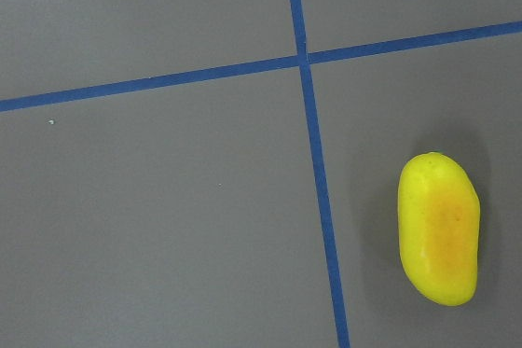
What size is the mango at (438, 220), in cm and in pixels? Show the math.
Real size ≈ 11.7 cm
Endpoints: (438, 153), (438, 302)
Apparent size = 302 - 153 = 149 px
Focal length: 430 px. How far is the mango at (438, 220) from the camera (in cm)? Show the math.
Distance from the camera = focal length · real size / apparent size = 430 · 11.7 / 149 = 33.8 cm
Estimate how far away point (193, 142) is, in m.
0.389
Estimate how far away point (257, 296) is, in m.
0.385
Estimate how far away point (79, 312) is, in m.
0.390
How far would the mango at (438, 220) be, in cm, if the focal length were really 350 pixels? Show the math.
Distance from the camera = focal length · real size / apparent size = 350 · 11.7 / 149 = 27.5 cm
